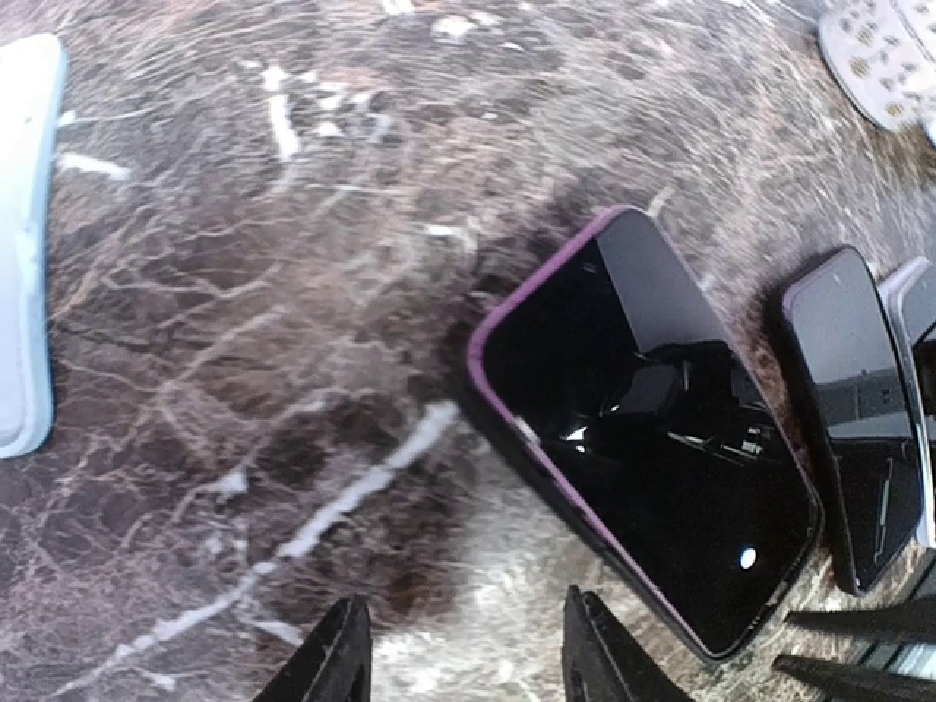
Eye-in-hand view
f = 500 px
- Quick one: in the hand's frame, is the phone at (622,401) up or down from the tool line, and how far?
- Up 0.023 meters
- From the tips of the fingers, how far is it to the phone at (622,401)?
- About 0.069 meters
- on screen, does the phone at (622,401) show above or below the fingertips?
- Above
